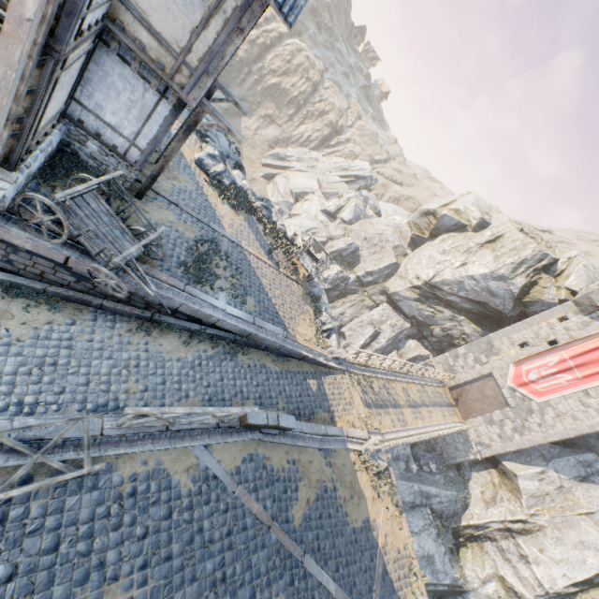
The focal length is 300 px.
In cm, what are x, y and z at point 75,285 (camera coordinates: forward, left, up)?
(877, 656, 40)

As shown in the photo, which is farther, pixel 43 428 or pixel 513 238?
pixel 513 238

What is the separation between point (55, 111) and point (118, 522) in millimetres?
9311

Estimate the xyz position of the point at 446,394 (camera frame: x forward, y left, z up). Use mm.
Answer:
(26984, -13281, -8559)

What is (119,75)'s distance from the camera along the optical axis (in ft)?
25.7

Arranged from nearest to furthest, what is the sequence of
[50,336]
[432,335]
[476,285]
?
[50,336]
[476,285]
[432,335]

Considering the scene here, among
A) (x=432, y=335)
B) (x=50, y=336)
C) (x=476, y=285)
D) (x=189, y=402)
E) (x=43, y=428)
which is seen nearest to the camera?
(x=43, y=428)

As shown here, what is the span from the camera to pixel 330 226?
3838 centimetres

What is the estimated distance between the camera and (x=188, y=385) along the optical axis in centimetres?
986

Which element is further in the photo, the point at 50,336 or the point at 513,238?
the point at 513,238

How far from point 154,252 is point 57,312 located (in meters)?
3.18

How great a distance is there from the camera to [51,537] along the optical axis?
5.02 meters

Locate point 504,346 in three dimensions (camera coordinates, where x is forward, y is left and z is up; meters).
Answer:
(26.20, -17.97, -4.14)

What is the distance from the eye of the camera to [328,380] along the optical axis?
46.4 ft

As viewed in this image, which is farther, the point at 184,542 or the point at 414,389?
the point at 414,389

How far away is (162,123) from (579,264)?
117 feet

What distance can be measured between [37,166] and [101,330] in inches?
181

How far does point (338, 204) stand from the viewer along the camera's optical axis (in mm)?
39906

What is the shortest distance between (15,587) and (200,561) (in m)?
3.18

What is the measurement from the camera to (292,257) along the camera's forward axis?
16.0 m

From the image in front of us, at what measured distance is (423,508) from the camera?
2314 cm

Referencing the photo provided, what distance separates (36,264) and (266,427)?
25.8ft

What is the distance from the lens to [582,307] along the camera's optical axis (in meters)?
23.5
